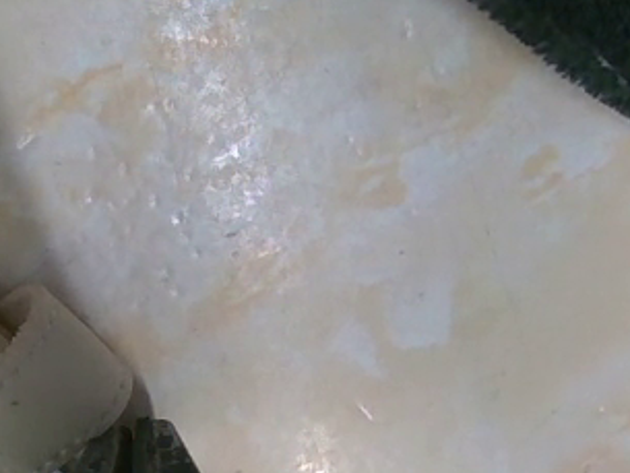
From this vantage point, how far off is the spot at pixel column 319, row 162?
5.5 in

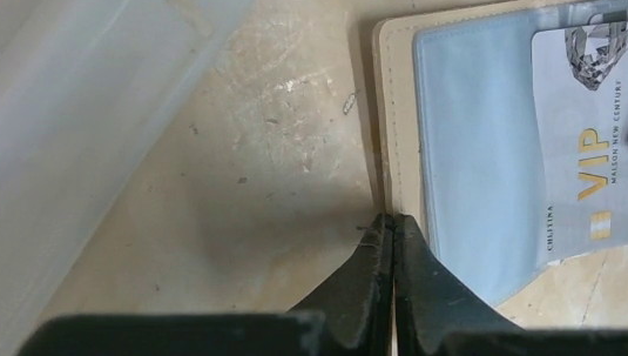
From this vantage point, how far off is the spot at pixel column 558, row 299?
7.8 in

